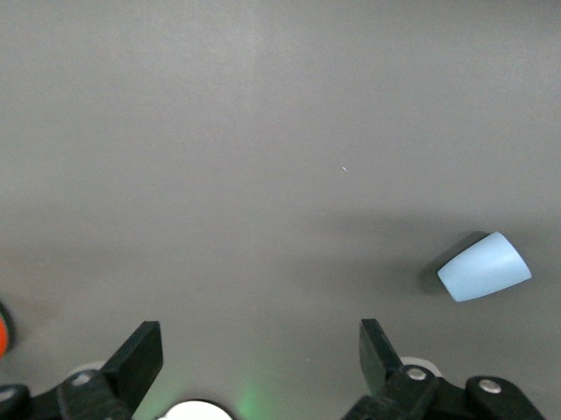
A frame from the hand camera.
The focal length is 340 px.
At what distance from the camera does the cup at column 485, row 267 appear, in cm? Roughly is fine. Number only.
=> 49
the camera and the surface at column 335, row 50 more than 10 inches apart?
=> yes
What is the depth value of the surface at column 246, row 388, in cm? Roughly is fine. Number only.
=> 63
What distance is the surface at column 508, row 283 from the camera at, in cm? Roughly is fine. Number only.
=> 48
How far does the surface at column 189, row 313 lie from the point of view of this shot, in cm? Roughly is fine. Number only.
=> 60
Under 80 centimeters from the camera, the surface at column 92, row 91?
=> yes
